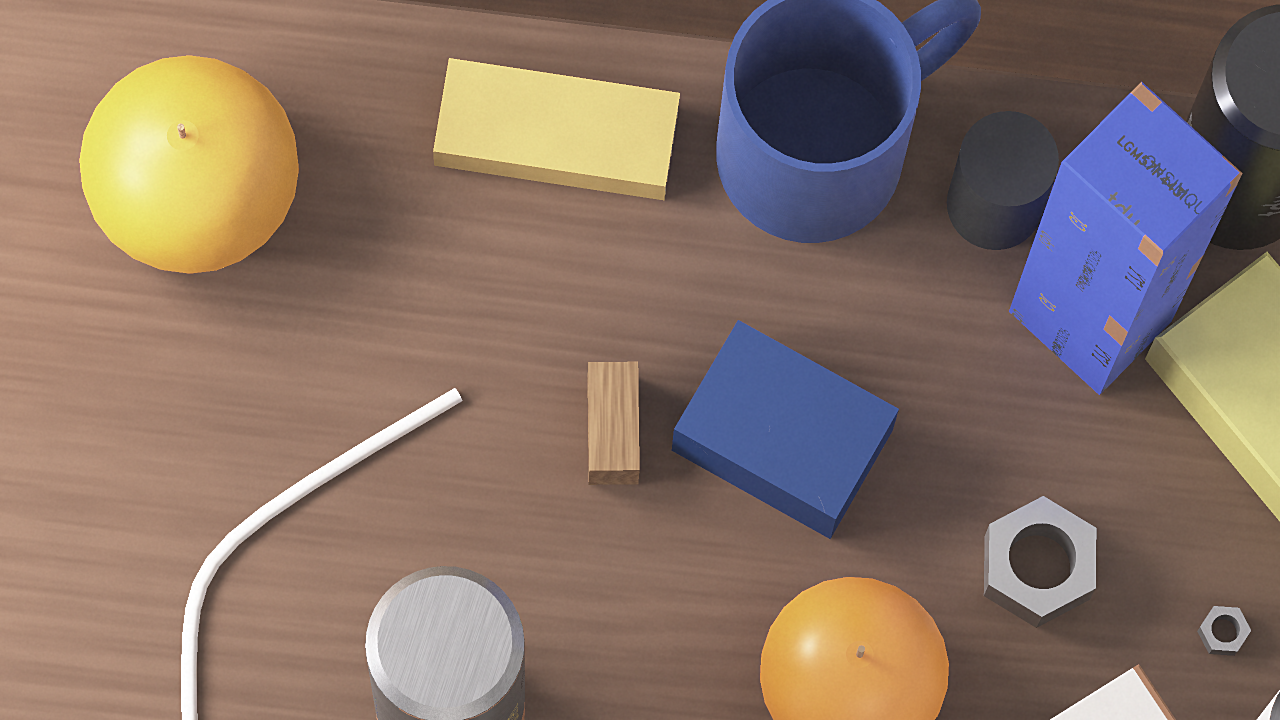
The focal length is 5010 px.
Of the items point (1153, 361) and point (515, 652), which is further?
point (1153, 361)

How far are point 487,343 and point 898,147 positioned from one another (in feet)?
0.569

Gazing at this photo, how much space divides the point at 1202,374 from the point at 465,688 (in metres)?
0.311

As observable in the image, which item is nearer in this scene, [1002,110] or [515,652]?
[515,652]

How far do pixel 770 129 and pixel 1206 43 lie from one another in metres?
1.022

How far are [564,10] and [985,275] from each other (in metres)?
1.014

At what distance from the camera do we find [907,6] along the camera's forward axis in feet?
9.300

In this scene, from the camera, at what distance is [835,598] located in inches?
69.17

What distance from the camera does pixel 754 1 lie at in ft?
9.296

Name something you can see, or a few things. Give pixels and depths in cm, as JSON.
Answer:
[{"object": "block", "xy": [784, 429], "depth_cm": 179.4}, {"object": "nut", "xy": [1235, 620], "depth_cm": 180.7}]

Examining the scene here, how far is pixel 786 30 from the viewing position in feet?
5.933

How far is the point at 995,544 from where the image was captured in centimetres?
179.8

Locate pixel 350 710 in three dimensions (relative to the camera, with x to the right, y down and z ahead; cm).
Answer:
(-10.4, 12.6, 179.9)

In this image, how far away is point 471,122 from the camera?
6.023ft

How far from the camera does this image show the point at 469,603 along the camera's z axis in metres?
1.673

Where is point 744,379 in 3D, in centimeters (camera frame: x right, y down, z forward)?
(3.8, 0.7, 179.8)

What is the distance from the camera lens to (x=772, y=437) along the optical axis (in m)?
1.793
